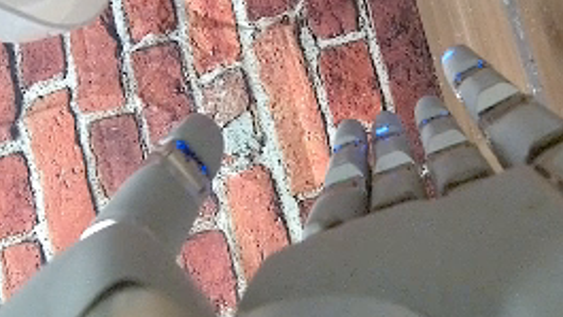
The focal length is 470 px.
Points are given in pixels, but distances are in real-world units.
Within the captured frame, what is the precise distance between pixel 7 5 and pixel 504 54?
24.1cm

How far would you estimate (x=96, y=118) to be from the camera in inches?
22.34

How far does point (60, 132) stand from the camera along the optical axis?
57.5cm

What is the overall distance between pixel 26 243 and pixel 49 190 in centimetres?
6.1

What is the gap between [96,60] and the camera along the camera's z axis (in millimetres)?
567

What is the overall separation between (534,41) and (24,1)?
8.43 inches

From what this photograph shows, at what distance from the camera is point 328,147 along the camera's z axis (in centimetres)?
51.9

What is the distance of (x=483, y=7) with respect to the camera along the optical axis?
0.274 metres

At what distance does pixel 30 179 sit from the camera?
1.916 feet

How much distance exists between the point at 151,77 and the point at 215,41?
83 mm

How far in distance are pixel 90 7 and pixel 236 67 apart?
0.354 m

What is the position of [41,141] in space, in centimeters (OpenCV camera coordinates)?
(-27.6, -2.3, 57.9)

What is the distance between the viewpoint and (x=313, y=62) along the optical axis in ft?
1.706

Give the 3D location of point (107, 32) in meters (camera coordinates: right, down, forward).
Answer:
(-0.204, -0.139, 0.566)

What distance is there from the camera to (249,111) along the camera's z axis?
533 mm

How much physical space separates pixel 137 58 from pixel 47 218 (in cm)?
19.5

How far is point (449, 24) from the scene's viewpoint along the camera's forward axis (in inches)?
14.67

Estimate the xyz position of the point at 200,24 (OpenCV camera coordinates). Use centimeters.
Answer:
(-9.3, -14.5, 54.7)
